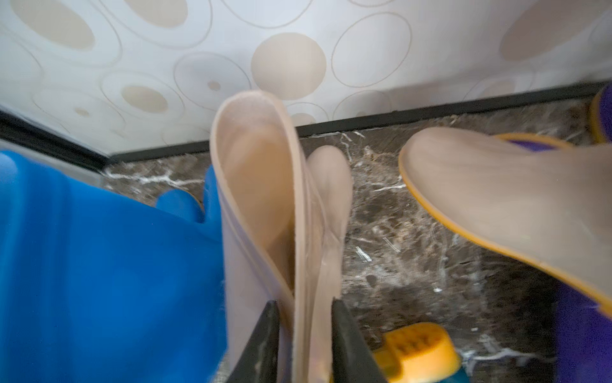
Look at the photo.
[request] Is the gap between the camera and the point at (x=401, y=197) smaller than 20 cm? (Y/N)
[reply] N
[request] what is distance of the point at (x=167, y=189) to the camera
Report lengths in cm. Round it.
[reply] 39 cm
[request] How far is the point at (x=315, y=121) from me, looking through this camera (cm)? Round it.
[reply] 40 cm
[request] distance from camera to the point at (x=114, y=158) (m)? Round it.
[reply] 0.44 m
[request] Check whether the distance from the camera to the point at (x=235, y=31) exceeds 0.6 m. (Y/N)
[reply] N
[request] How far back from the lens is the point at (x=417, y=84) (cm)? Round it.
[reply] 34 cm
